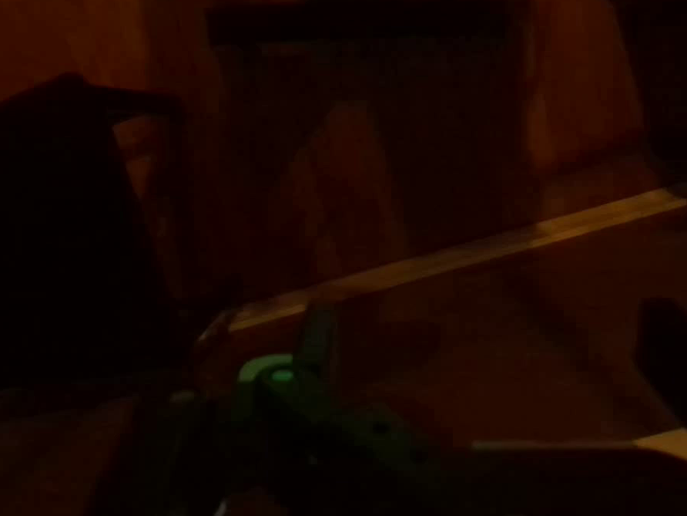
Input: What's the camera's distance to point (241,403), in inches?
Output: roughly 4.6 in
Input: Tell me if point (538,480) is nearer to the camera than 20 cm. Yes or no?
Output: yes
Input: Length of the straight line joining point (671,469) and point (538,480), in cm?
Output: roughly 2.2 cm
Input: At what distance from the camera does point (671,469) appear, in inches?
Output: roughly 3.5 in
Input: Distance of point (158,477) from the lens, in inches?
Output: roughly 3.6 in
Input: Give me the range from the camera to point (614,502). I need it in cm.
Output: roughly 8.3 cm
